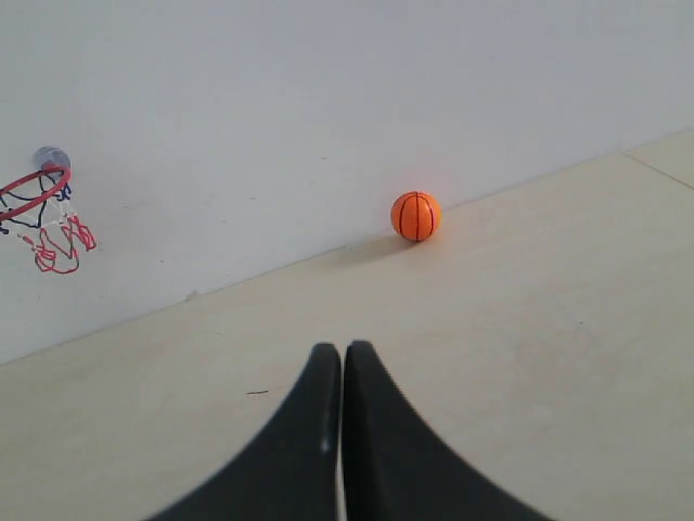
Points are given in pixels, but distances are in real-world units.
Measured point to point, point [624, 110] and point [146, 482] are 26.0 inches apart.
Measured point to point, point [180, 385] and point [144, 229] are 8.7 inches apart.
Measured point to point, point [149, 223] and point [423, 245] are 13.6 inches apart.
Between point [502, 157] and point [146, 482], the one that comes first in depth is point [146, 482].
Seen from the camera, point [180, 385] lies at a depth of 22.0 inches.
